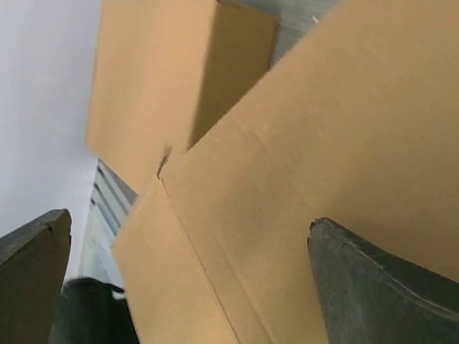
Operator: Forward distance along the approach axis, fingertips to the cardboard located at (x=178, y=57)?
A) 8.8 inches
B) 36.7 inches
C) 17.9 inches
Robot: A
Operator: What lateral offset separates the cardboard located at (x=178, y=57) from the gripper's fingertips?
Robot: left: 0.5 inches
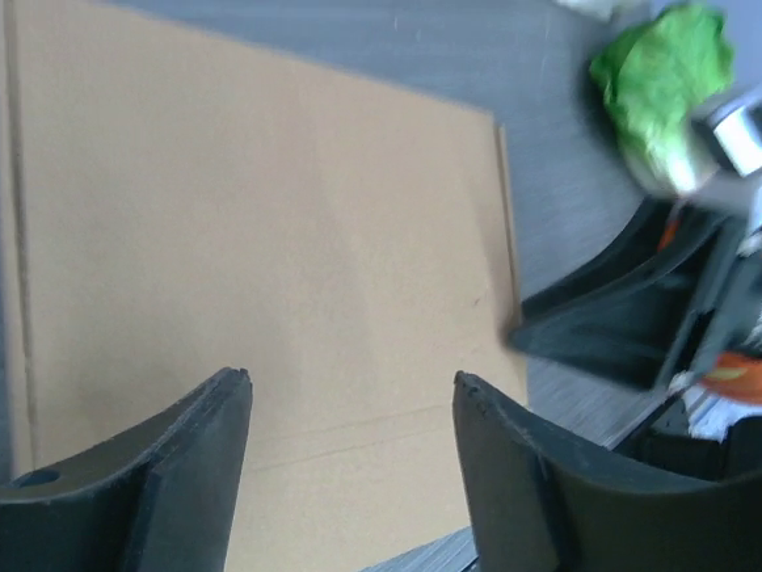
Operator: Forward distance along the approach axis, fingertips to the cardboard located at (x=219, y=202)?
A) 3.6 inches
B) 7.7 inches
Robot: A
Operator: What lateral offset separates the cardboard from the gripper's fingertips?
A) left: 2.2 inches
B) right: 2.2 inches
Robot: A
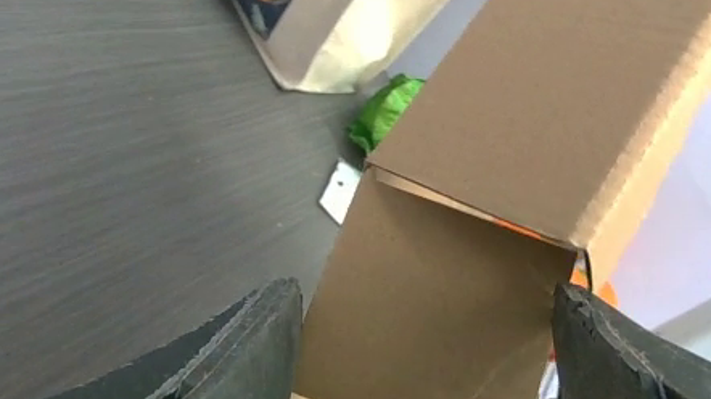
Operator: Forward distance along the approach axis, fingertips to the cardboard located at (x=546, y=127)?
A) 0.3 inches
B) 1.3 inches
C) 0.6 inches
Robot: B
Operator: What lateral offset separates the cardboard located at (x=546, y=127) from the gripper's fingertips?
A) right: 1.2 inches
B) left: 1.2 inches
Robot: A
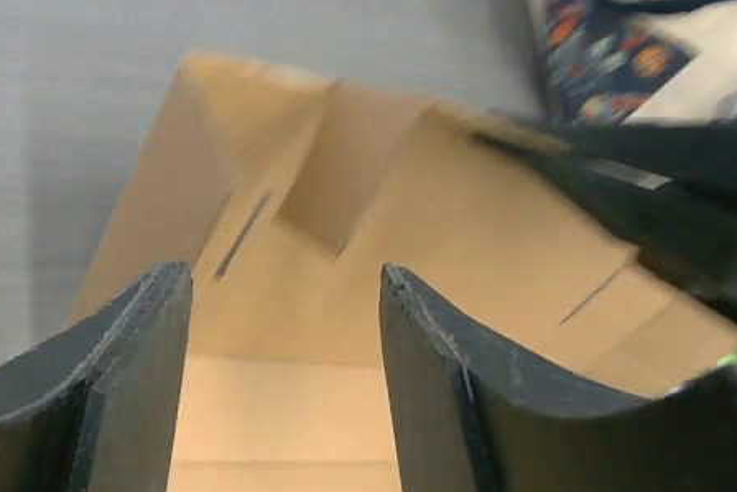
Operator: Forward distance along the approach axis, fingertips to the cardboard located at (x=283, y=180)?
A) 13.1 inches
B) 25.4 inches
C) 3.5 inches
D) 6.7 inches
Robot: C
